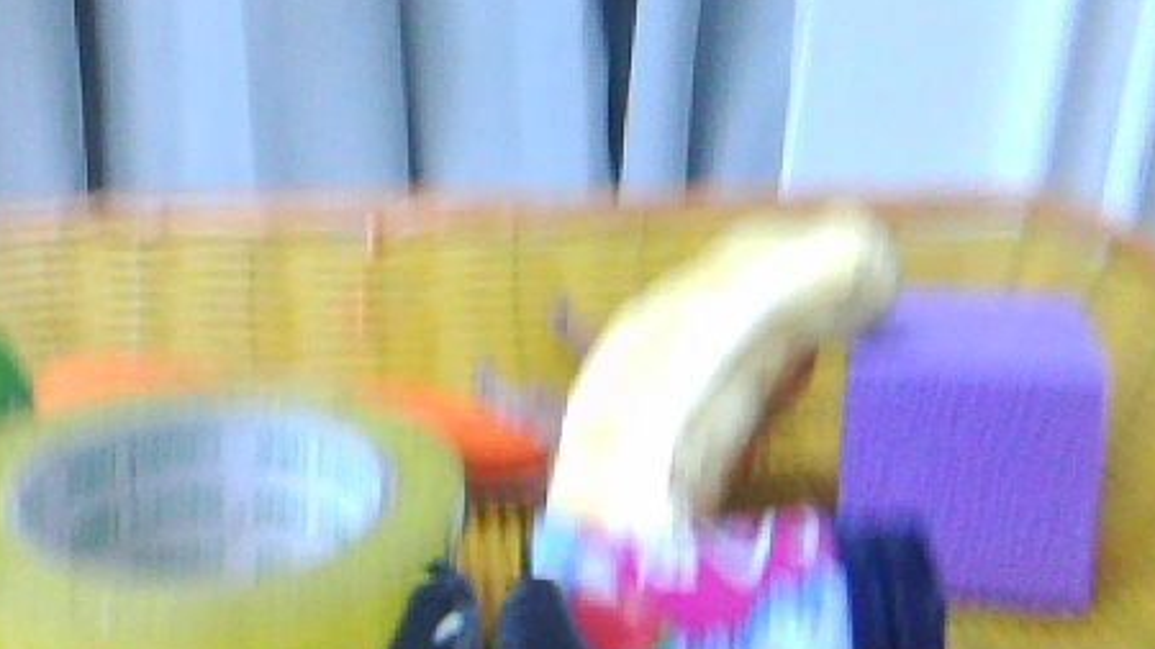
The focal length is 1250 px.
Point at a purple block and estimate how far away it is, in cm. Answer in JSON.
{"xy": [974, 391], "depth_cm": 30.7}
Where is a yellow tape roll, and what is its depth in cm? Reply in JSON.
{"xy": [198, 547], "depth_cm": 31.5}
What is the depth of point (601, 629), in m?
0.240
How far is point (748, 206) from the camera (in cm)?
45.1
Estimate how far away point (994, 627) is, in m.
0.316
